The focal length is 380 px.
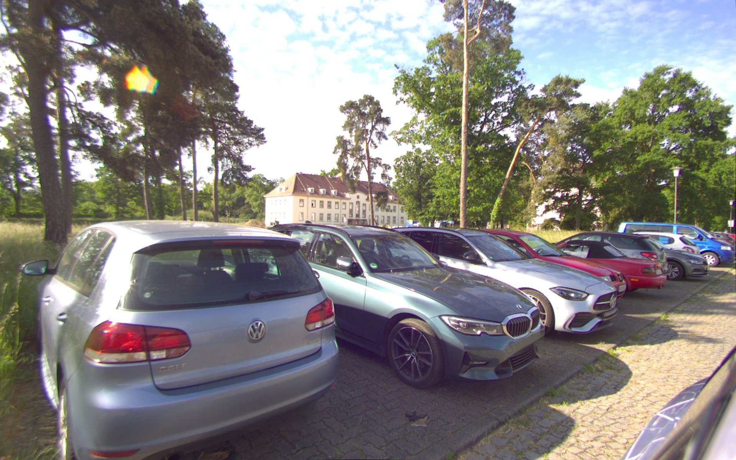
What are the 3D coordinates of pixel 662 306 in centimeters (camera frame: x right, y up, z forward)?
(593, -155, 754)

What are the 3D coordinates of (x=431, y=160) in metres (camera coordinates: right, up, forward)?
(13.66, 12.49, 75.75)

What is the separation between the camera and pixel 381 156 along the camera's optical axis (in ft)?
202

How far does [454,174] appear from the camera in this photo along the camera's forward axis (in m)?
50.3

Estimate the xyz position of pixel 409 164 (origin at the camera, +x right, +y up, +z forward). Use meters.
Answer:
(9.76, 12.25, 79.05)

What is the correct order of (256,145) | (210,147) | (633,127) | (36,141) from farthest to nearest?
(633,127)
(256,145)
(210,147)
(36,141)

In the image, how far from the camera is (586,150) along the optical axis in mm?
54839

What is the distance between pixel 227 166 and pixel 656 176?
2564 inches

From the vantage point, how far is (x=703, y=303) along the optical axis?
8167 millimetres

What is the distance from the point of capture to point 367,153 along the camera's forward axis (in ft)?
198

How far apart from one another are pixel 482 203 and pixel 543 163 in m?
8.81

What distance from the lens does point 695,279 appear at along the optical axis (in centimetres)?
1227

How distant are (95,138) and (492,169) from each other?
47.0 meters

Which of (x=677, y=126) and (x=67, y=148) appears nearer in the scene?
(x=67, y=148)

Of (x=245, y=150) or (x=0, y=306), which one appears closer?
(x=0, y=306)

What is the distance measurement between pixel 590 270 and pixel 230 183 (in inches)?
1880

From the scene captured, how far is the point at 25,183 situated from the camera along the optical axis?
74719 millimetres

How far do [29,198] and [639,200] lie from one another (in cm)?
10896

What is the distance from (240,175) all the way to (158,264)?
4755 centimetres

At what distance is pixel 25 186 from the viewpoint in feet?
255

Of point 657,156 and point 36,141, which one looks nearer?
point 36,141

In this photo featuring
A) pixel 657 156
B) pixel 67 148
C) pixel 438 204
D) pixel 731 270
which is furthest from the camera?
pixel 438 204

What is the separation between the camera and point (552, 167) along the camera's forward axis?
47229 millimetres
